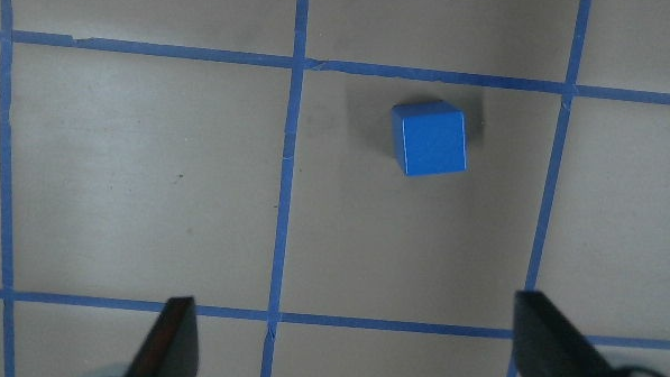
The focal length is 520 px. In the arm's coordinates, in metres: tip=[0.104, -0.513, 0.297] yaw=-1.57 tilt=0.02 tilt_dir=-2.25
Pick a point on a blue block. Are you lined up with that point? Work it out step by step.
Blue block: pixel (429, 131)
Going straight down, the gripper lands at: (321, 141)
Offset right in the picture ≈ 0.082 m
Offset up in the picture ≈ 0.015 m
Picture right, in the arm's axes = (cos(yaw), sin(yaw)) = (cos(-1.57), sin(-1.57)) = (0.001, -1.000)
Picture up, in the arm's axes = (-sin(yaw), cos(yaw)) = (1.000, 0.001)
Move = offset right × picture right + offset up × picture up = 0.082 × (0.001, -1.000) + 0.015 × (1.000, 0.001) = (0.015, -0.082) m
Target = tip + move = (0.104, -0.513) + (0.015, -0.082) = (0.119, -0.595) m
Distance to move = √(0.015² + (-0.082)²) = 0.083 m
Lined up (within 0.02 m)? 0.083 ≥ 0.02, so no
